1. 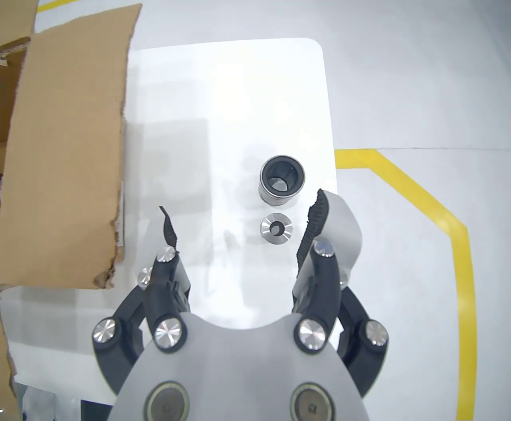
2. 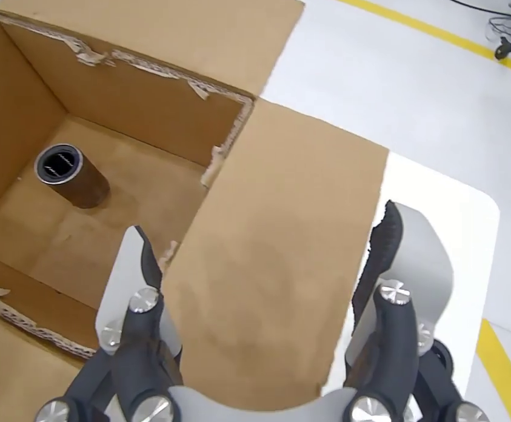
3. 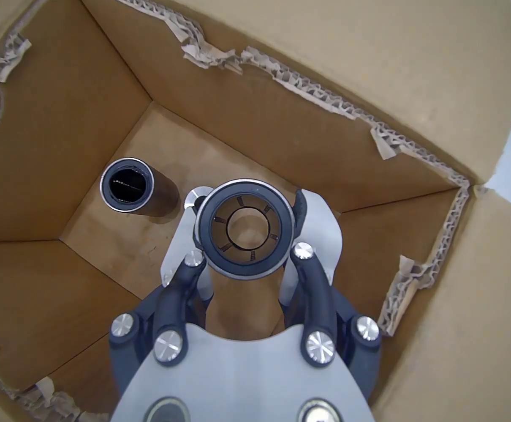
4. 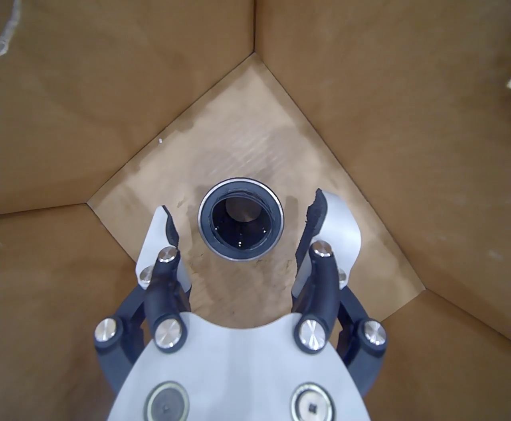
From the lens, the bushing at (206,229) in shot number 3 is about 9.6 cm away.
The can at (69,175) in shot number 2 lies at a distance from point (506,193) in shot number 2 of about 145.7 cm.
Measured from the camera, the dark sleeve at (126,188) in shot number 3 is 19.5 cm away.
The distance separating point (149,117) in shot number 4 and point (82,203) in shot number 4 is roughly 11.3 cm.
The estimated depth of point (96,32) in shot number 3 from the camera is 15.3 cm.
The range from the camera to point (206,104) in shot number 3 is 18.3 cm.
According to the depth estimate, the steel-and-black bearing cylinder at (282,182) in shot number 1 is 28.8 cm from the camera.
